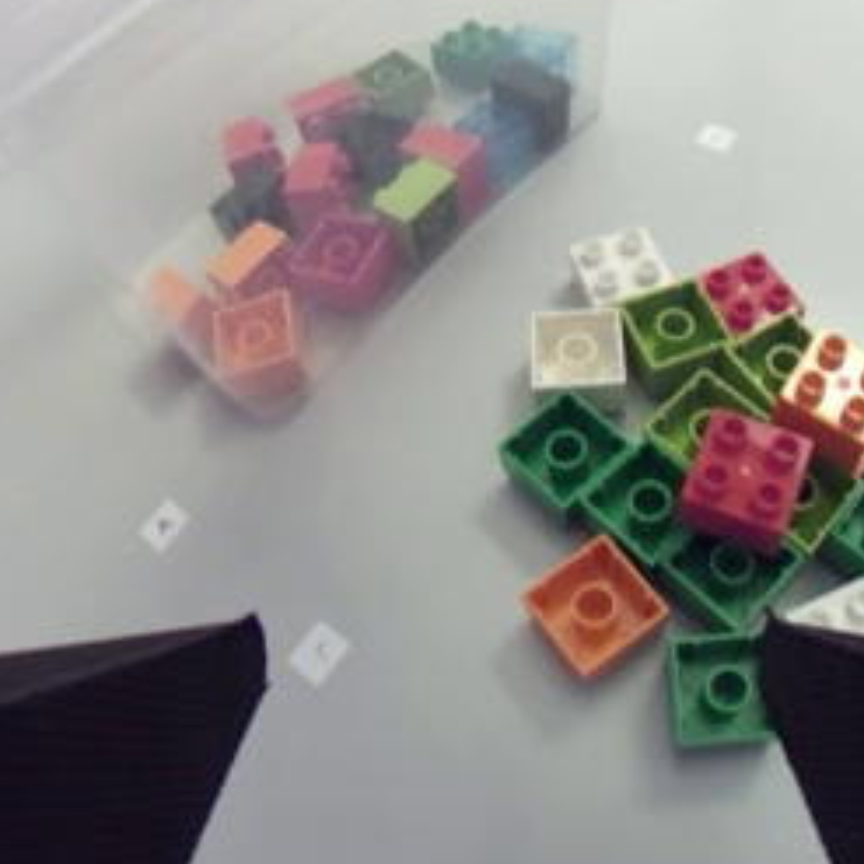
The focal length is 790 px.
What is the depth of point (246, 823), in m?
0.225
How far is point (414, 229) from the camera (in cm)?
30.0
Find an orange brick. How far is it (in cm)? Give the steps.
Position in the image: (596, 606)
Endpoints: (549, 643), (642, 574)
Apparent size = √((642 − 549)² + (643 − 574)²) = 116 px
Physical size ≈ 3.4 cm
Depth = focal length × physical size / apparent size = 790 × 3.4 / 116 = 23.2 cm
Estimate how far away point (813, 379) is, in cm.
22.8
